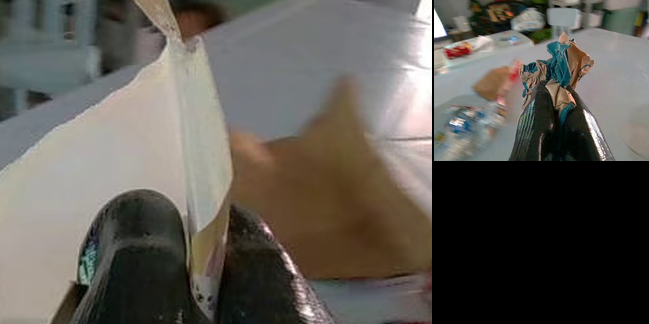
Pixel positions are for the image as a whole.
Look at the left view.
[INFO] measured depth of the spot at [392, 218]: 8.8 inches
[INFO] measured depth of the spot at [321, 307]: 2.7 inches
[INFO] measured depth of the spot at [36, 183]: 5.1 inches
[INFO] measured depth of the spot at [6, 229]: 5.1 inches
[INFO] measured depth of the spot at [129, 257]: 2.6 inches
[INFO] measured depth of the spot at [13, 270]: 4.9 inches
